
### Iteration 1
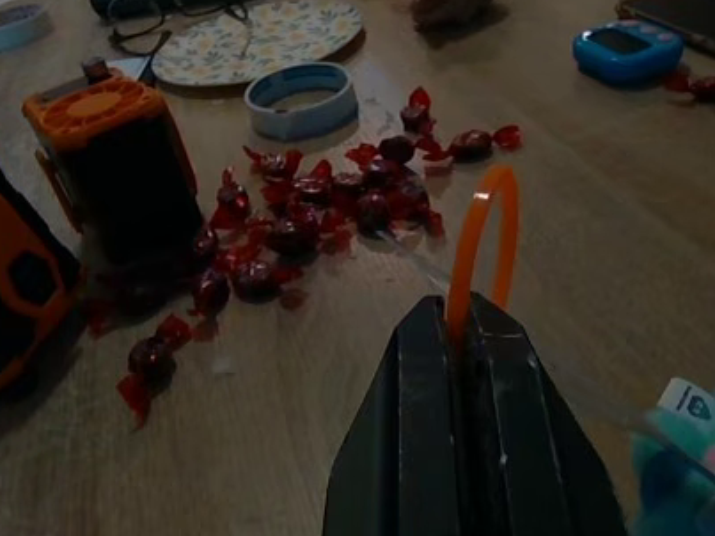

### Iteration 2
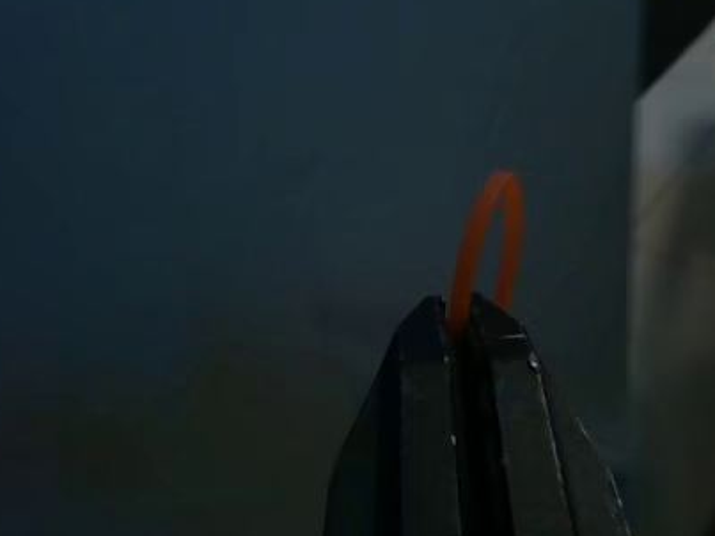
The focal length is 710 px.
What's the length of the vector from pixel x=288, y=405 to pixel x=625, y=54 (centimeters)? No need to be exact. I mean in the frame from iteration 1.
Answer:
Approx. 32 cm.
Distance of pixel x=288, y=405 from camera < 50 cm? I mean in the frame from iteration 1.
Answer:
Yep.
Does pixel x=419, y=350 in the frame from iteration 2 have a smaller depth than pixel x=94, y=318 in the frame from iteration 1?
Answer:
Yep.
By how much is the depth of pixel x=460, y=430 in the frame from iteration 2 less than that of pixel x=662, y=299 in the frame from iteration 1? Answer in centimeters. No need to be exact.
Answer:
23 cm.
